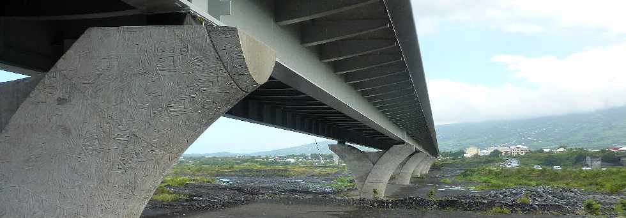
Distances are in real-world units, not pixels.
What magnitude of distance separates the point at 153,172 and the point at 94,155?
649 mm

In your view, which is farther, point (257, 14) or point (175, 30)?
point (257, 14)

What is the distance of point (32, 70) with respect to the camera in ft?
28.0

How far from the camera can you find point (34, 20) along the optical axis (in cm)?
769

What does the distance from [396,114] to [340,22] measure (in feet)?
48.8

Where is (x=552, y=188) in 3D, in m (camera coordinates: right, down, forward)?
(26.99, 8.94, 57.09)

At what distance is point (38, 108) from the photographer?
525cm

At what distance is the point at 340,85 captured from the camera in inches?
549

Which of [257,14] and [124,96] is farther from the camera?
[257,14]

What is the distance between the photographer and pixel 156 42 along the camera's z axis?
5.10 metres

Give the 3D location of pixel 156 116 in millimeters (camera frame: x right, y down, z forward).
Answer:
(-1611, 79, 5199)

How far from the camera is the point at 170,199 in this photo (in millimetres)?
37531

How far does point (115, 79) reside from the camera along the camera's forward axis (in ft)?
16.9

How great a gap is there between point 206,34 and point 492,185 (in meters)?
66.3

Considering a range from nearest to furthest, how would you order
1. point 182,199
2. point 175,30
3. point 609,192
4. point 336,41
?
point 175,30 → point 336,41 → point 182,199 → point 609,192

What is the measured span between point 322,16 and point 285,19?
0.68 metres

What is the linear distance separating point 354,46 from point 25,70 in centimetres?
649

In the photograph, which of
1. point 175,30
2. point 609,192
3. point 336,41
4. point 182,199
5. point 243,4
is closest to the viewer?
point 175,30

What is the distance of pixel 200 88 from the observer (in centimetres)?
525

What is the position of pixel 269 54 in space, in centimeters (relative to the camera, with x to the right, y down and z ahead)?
(-51, -64, 593)

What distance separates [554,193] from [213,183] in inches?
1593

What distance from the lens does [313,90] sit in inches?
453

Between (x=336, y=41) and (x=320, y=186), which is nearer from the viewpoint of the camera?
(x=336, y=41)
